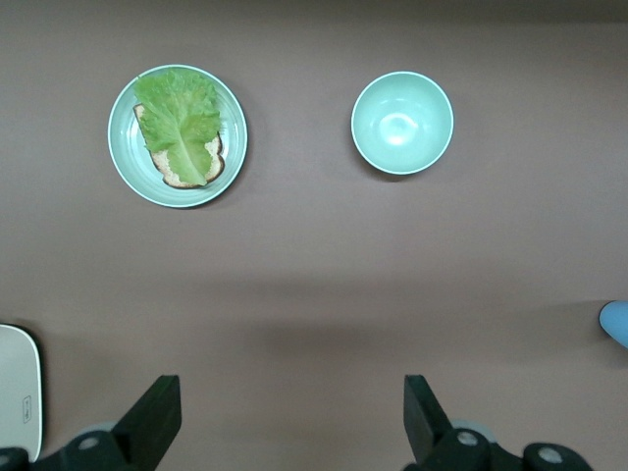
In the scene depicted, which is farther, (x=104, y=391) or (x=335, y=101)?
(x=104, y=391)

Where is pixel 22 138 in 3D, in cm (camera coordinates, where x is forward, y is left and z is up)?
(56.6, 44.3, 15.2)

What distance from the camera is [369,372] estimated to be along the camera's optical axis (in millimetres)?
586

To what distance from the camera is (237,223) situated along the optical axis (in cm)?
57.1

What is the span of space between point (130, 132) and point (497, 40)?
0.546 m

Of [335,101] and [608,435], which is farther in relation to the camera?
[608,435]

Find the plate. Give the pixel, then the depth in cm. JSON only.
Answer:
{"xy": [136, 170], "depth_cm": 55.3}

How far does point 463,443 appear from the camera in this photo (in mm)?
102

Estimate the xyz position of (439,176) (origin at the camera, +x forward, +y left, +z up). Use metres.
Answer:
(0.558, -0.179, 0.094)

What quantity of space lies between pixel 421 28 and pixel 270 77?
227 millimetres

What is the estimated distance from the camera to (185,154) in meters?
0.521

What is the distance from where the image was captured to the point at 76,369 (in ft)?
1.958

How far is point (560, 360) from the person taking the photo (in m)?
0.579

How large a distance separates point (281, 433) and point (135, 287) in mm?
322

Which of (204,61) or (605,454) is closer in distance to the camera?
(204,61)

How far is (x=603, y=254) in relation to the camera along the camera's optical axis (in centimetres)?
56.3

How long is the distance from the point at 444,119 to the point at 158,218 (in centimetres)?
43.6

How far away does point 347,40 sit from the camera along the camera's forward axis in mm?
544
